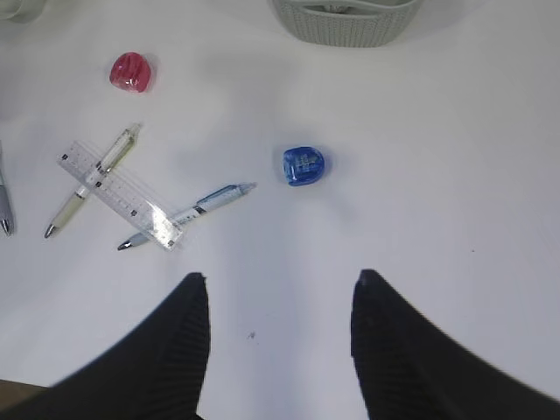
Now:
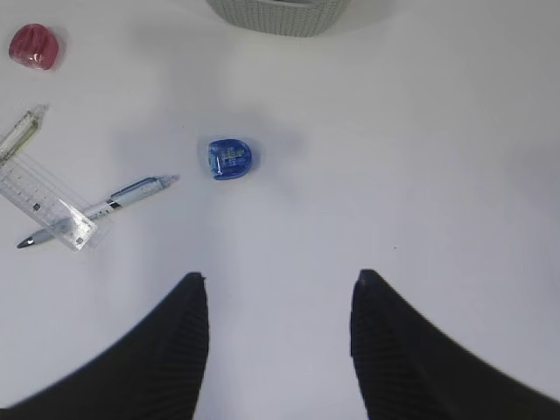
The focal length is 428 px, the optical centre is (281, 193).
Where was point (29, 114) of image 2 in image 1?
[126, 131]
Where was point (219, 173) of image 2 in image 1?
[293, 179]
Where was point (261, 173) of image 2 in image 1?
[333, 179]
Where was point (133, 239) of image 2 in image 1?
[216, 241]
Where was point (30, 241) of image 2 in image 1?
[127, 244]
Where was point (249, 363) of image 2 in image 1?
[326, 362]
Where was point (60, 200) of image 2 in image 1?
[153, 207]
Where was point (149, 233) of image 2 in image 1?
[230, 236]
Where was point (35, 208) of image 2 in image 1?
[132, 214]
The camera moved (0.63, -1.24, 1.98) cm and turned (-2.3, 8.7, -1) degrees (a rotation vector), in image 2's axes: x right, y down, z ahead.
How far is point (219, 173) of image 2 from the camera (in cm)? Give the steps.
Match in image 1: (293, 179)
Lens distortion: small
Corrected for the turn = (293, 179) rotated by (2.3, -8.7, 1) degrees = (228, 161)
Shift in y = 161 - 173 = -12 px
Pixels from centre = 161 - 193 = -32 px
Depth = (focal length * move down - pixels from centre * move ahead) / shift = (428 * (-1.24) - (-32) * 1.98) / (-12) = (-530.72 - (-63.36)) / (-12) = -467.36 / (-12) = 38.9 cm
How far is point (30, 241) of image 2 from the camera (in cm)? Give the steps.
Match in image 1: (127, 244)
Lens distortion: small
Corrected for the turn = (127, 244) rotated by (2.3, -8.7, 1) degrees = (49, 226)
Shift in x = 49 - 30 = 19 px
Pixels from centre = 49 - 281 = -232 px
Depth = (focal length * move right - pixels from centre * move ahead) / shift = (428 * 0.63 - (-232) * 1.98) / 19 = (269.64 - (-459.36)) / 19 = 729 / 19 = 38.4 cm
